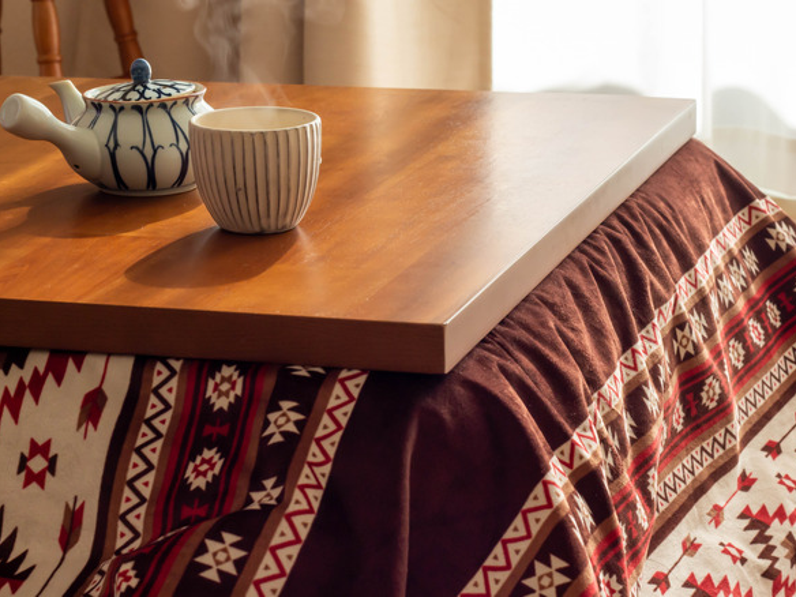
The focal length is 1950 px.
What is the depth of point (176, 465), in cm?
125.2
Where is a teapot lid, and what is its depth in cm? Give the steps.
Location: (143, 86)
Edge pixels: (85, 93), (201, 85)
Apparent size = √((201 − 85)² + (93 − 85)²) = 116 px
Real size ≈ 8.7 cm
Depth = focal length × real size ÷ apparent size = 1950 × 8.7 ÷ 116 = 146.2 cm
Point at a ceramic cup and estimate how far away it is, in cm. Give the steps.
Location: (256, 165)
Edge pixels: (190, 134), (312, 191)
Apparent size = √((312 − 190)² + (191 − 134)²) = 135 px
Real size ≈ 9.3 cm
Depth = focal length × real size ÷ apparent size = 1950 × 9.3 ÷ 135 = 134.3 cm
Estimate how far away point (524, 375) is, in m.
1.285
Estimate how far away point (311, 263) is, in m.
1.304
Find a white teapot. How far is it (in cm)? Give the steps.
Location: (117, 130)
Edge pixels: (0, 116), (186, 138)
Apparent size = √((186 − 0)² + (138 − 116)²) = 187 px
Real size ≈ 13.8 cm
Depth = focal length × real size ÷ apparent size = 1950 × 13.8 ÷ 187 = 143.9 cm
